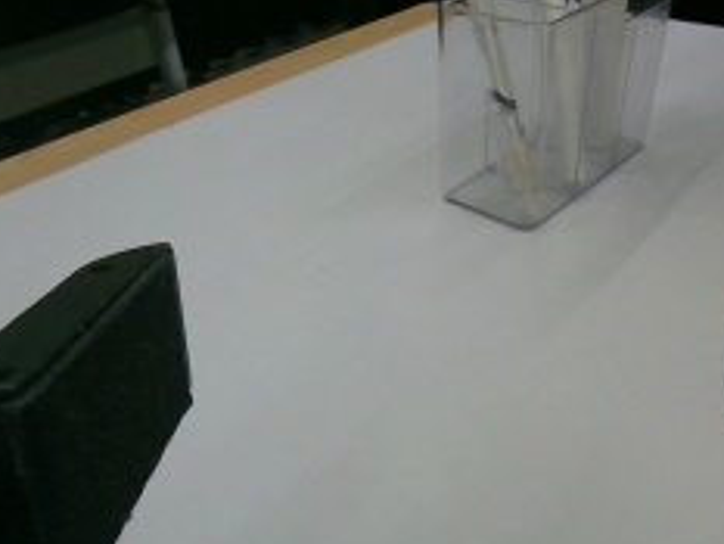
Question: Which is closer to the camera if you compare the surface at (508, 272) and the surface at (293, 113)?
1: the surface at (508, 272)
2: the surface at (293, 113)
Answer: 1: the surface at (508, 272)

Question: What is the distance between the camera and the surface at (557, 29)?
1: 0.504 metres
2: 0.286 metres
Answer: 2: 0.286 metres

Question: what depth is the surface at (691, 206) at
1: 0.347 metres
2: 0.084 metres
3: 0.171 metres
Answer: 1: 0.347 metres

Question: Does the surface at (368, 387) appear closer to the camera than the surface at (73, 166) in this picture?
1: Yes
2: No
Answer: 1: Yes

Question: Measure the surface at (293, 113) to the surface at (610, 275), straight line.
1: 0.567 metres
2: 0.276 metres
Answer: 2: 0.276 metres

